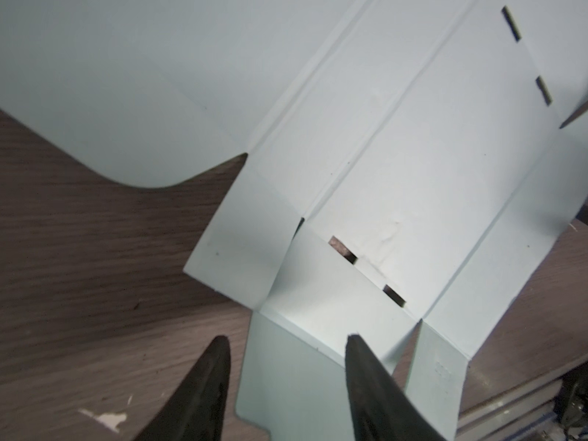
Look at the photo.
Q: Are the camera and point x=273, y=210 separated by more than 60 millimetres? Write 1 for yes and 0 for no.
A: 1
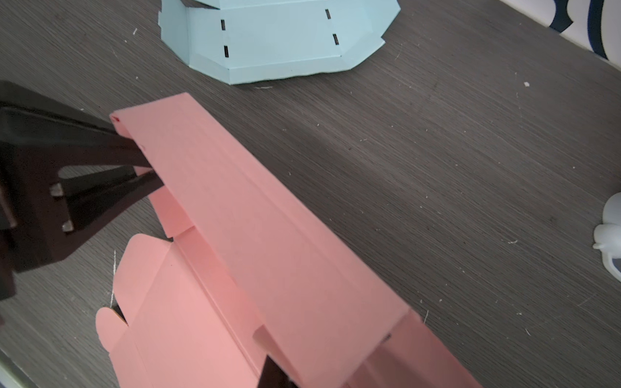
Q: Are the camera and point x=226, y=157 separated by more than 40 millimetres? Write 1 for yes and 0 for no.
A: 1
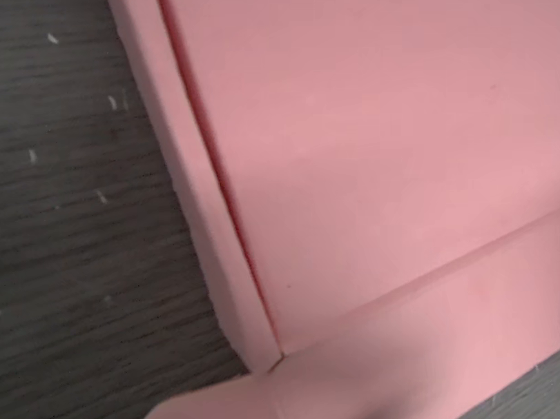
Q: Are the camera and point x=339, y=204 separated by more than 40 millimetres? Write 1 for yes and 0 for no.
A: 1
